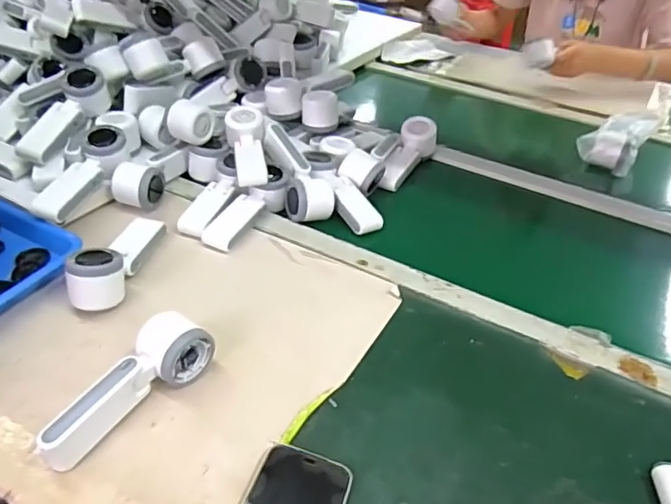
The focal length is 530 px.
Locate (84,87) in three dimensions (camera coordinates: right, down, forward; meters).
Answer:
(-0.365, -0.239, 0.768)

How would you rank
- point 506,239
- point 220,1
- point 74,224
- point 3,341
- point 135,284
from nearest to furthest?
point 3,341, point 135,284, point 74,224, point 220,1, point 506,239

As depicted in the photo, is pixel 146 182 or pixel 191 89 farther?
pixel 191 89

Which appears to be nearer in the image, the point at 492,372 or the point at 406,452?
the point at 406,452

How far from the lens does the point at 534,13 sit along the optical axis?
148.8cm

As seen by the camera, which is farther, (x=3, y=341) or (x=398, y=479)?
(x=3, y=341)

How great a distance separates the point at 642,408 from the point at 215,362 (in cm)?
42.3

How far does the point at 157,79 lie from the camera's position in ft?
2.810

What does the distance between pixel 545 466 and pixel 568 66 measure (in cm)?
103.6

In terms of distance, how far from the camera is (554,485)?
0.456 metres

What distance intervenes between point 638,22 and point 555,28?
0.653ft

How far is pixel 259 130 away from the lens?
79.4cm

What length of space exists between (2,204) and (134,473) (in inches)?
17.13

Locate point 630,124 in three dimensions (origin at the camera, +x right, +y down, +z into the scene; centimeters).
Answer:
(52.3, -22.7, 95.9)

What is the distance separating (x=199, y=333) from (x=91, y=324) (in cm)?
14.0

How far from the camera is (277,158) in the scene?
2.583 ft

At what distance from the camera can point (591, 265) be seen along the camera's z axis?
157.2 cm

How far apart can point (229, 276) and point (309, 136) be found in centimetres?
33.8

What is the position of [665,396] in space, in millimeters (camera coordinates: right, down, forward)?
(328, 145, 534)

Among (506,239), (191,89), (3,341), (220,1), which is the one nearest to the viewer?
(3,341)

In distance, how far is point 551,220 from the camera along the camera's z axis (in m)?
1.584

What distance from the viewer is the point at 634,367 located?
56.6cm

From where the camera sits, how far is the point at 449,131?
5.584 ft
